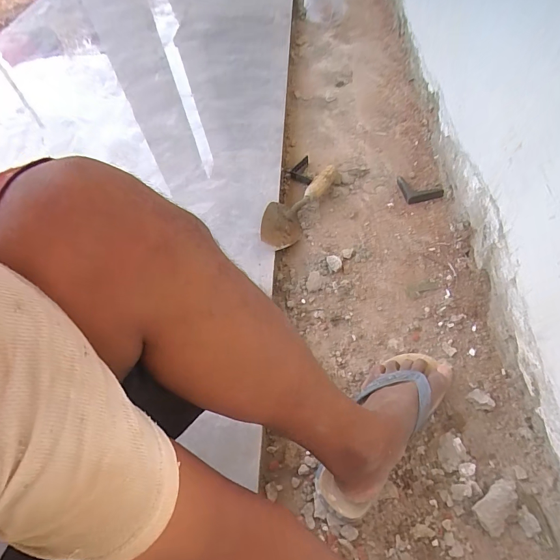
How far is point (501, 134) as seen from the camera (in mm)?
533

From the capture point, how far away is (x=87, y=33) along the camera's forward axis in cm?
121.0

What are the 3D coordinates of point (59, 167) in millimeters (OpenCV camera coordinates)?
(-125, -64, 207)

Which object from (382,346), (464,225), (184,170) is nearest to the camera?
(382,346)

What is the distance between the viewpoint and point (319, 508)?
1.547ft

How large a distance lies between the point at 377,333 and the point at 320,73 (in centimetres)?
80.2

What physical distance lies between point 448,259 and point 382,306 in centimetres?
16.1

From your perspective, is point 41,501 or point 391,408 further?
point 391,408

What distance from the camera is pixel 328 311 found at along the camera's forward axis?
2.128 feet

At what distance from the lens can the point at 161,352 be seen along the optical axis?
243 millimetres

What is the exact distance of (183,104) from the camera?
1.039 meters

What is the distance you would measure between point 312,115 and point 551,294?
2.434 ft

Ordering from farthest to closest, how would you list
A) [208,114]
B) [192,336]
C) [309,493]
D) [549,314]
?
[208,114], [309,493], [549,314], [192,336]

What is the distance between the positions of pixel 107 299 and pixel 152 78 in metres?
1.096

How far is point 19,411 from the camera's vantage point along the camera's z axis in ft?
0.505

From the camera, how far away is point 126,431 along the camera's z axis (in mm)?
207

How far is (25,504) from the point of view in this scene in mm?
166

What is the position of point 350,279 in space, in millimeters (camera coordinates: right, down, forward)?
(131, -2, 680)

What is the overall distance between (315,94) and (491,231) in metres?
0.671

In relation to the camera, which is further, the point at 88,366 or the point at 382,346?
the point at 382,346

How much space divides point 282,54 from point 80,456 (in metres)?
1.105

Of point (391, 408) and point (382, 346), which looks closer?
point (391, 408)

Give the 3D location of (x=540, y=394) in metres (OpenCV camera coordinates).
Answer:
(0.324, 0.143, 0.455)
